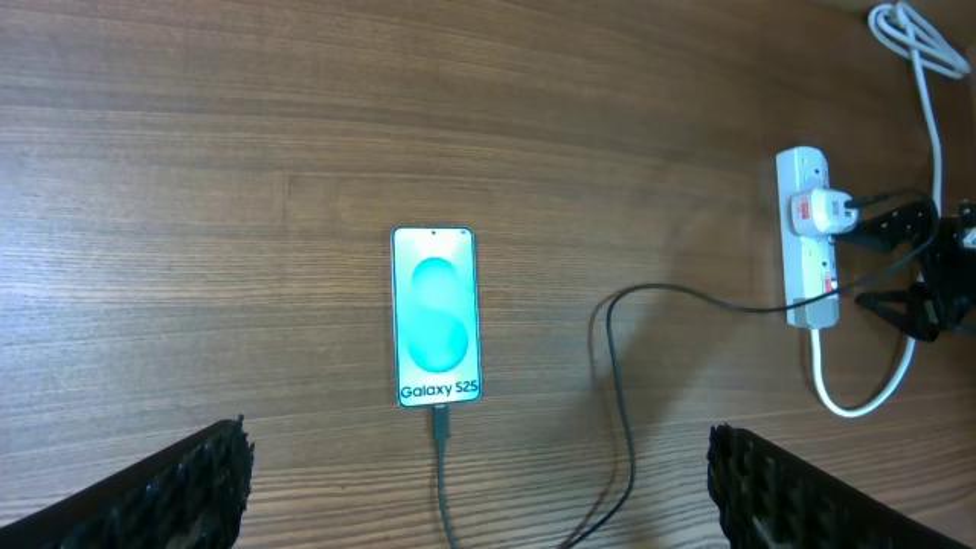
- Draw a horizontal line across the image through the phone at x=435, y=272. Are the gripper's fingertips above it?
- No.
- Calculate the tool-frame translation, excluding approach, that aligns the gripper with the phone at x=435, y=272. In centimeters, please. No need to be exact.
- 4 cm left, 11 cm down.
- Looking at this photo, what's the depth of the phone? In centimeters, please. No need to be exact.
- 41 cm.
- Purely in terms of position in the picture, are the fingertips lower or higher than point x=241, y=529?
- Higher.
